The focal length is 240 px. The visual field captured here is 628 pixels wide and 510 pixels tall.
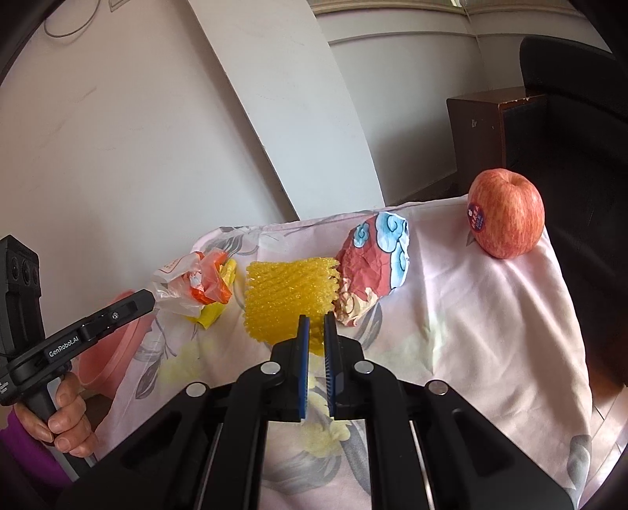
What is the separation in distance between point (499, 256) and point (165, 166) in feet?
2.550

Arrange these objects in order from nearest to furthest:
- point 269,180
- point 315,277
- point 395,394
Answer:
point 395,394 → point 315,277 → point 269,180

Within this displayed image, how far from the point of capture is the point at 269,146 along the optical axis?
555mm

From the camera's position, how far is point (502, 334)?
5.28 inches

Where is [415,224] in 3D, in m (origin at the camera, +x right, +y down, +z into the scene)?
(0.107, -0.036, 0.242)

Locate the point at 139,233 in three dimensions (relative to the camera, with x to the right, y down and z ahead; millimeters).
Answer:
(-577, -83, 641)

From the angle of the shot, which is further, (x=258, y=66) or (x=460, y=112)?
(x=460, y=112)

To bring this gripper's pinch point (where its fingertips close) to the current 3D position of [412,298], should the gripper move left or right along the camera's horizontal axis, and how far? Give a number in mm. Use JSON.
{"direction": "right", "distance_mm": 83}

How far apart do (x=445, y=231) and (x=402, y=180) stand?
0.888 metres

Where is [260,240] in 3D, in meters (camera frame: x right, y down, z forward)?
(-0.078, -0.026, 0.336)

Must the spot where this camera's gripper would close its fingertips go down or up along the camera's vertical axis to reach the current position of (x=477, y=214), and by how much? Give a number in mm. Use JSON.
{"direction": "up", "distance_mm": 75}

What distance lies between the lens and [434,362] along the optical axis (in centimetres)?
14.8

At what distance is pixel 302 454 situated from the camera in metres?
0.128

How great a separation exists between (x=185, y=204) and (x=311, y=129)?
434mm

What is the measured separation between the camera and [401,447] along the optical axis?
4.3 cm

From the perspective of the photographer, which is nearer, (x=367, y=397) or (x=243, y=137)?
(x=367, y=397)

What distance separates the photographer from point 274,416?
65mm

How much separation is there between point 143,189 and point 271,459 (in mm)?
758

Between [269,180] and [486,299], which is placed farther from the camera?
[269,180]

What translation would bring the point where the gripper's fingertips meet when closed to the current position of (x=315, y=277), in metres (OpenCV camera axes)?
(-0.001, -0.027, 0.002)

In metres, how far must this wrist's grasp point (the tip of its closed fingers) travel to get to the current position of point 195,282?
0.111

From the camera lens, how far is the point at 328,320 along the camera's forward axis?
112 mm

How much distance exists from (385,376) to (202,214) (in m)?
0.749

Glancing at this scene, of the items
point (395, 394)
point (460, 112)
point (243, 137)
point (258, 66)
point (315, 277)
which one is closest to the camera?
point (395, 394)

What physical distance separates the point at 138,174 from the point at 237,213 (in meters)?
0.354

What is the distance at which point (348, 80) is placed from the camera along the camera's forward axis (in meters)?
0.702

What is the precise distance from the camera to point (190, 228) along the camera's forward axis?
702 mm
